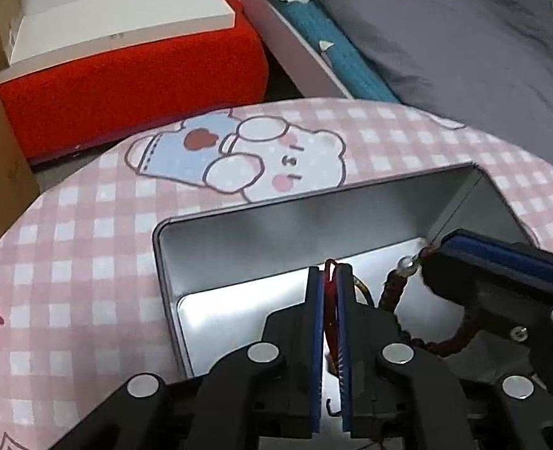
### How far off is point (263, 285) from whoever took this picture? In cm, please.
around 18.6 centimeters

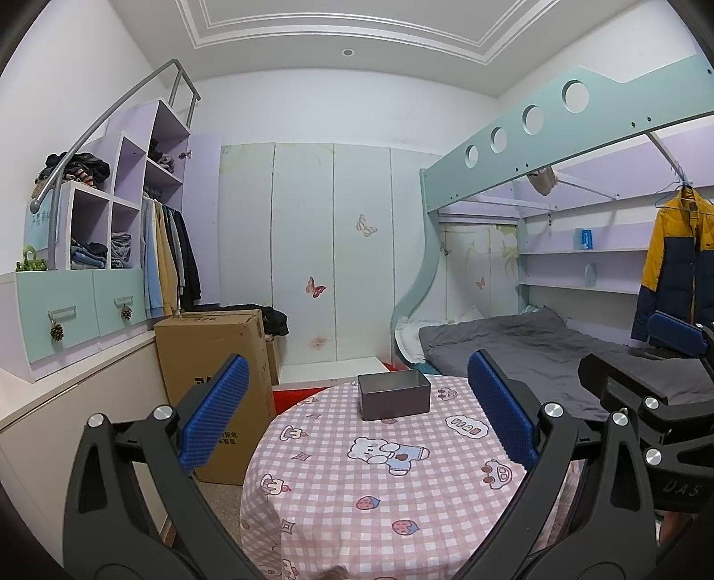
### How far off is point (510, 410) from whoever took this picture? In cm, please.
around 7.1 centimeters

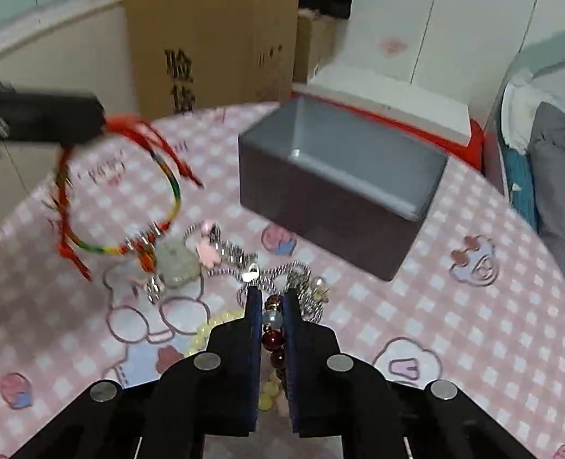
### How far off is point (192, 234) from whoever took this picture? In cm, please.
around 25.7 centimeters

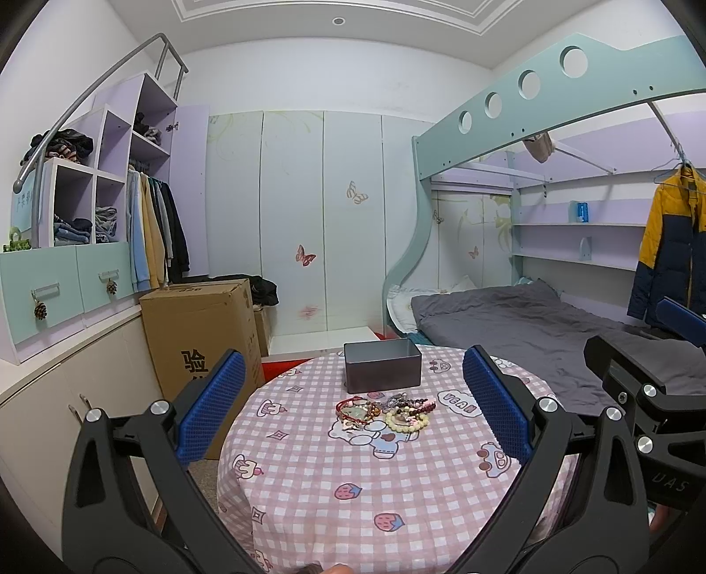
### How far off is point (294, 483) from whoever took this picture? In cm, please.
around 25.2 centimeters

